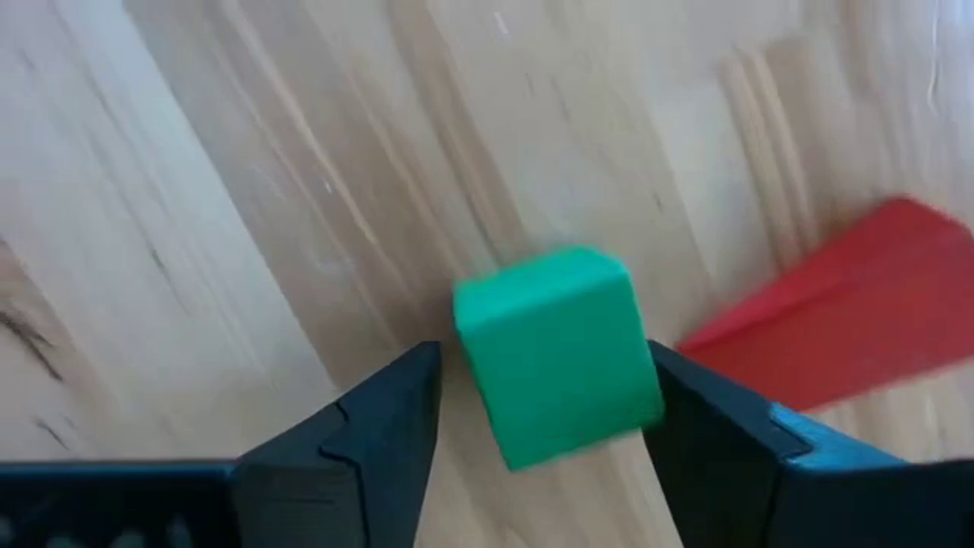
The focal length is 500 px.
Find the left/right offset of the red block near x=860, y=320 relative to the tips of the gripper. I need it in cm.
6.9 to the right

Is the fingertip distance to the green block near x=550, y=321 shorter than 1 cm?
no

